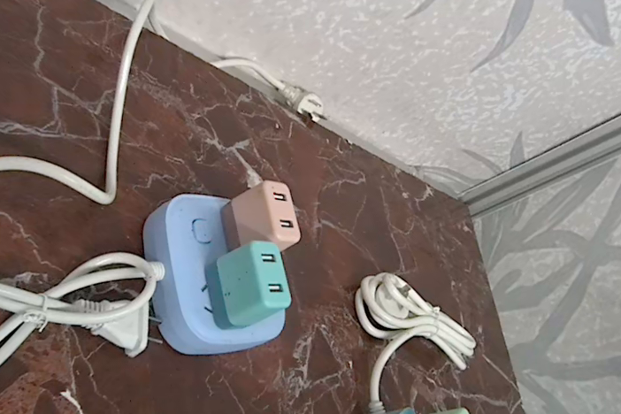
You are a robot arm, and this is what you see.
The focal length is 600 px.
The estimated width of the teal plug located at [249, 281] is 5 cm.
